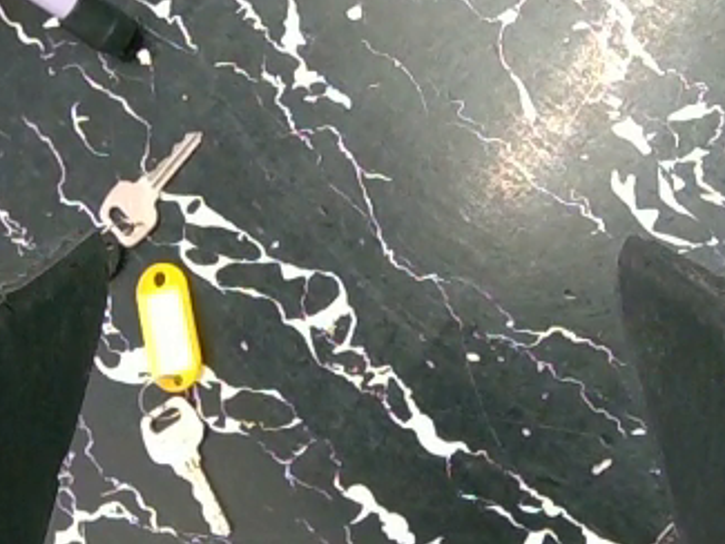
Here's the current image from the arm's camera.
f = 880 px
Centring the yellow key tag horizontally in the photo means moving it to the right.
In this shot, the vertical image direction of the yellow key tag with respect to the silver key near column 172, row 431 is up.
